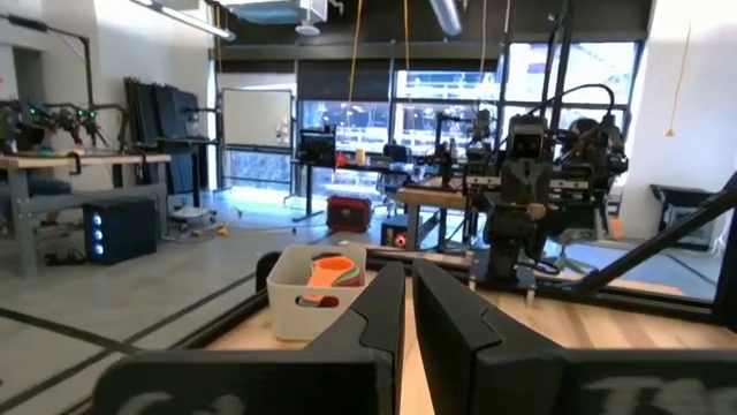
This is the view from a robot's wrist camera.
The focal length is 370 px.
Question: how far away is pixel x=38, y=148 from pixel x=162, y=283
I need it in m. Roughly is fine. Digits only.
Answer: 1.4

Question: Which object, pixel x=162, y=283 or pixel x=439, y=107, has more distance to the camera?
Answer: pixel x=439, y=107

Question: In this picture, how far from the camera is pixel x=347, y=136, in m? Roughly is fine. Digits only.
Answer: 4.8

